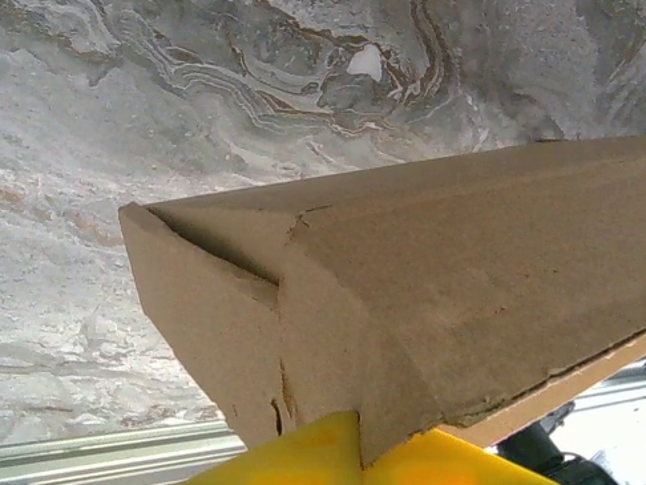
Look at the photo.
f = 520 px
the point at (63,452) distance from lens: 372 mm
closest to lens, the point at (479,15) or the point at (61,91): the point at (61,91)
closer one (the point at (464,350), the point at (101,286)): the point at (464,350)
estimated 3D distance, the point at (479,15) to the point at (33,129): 233 mm
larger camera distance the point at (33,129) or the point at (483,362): the point at (33,129)
